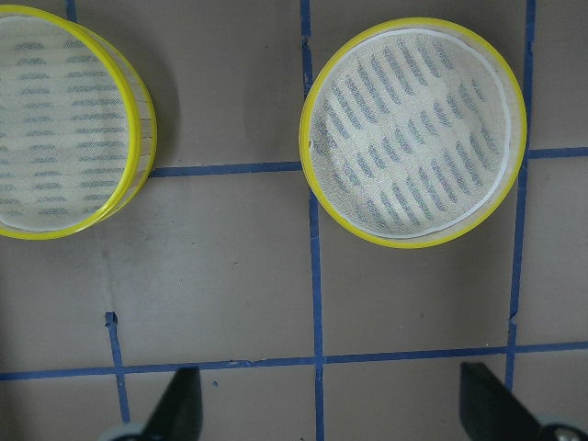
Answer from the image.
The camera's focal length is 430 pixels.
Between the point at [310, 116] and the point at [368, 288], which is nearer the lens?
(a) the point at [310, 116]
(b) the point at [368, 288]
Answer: a
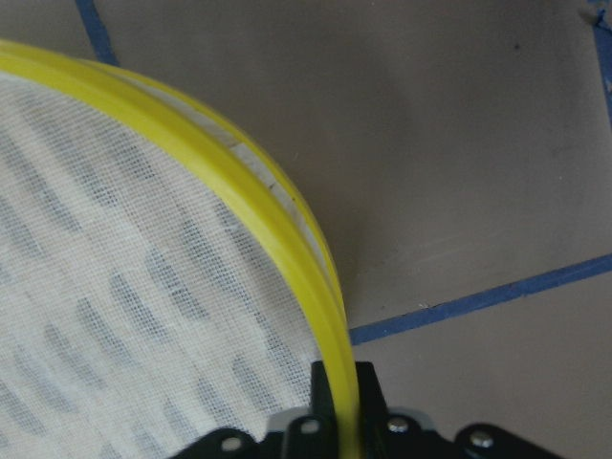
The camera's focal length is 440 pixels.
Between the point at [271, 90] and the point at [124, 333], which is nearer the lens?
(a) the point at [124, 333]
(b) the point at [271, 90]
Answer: a
